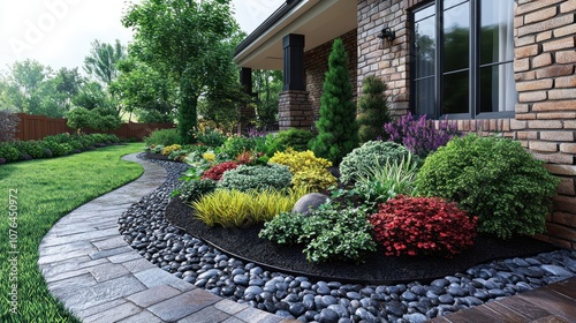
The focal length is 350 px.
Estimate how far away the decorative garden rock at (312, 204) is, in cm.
317.8
